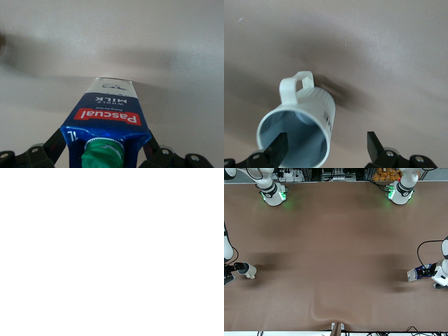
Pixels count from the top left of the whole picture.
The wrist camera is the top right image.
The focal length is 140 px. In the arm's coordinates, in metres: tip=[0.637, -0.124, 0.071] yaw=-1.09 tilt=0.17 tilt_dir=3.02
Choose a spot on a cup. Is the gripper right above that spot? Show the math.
Cup: at (312, 100)
Spot straight below the gripper: (327, 133)
Gap right in the image ≈ -0.020 m
Gap up in the image ≈ 0.037 m
Image right, in the arm's axes = (cos(yaw), sin(yaw)) = (cos(-1.09), sin(-1.09)) = (0.462, -0.887)
Image up, in the arm's axes = (-sin(yaw), cos(yaw)) = (0.887, 0.462)
Move = gap right × image right + gap up × image up = -0.020 × (0.462, -0.887) + 0.037 × (0.887, 0.462) = (0.024, 0.035) m
Target = tip + move = (0.637, -0.124) + (0.024, 0.035) = (0.661, -0.089) m
Length of the move = √(0.024² + 0.035²) = 0.042 m
Lined up (within 0.02 m)? 0.042 ≥ 0.02, so no
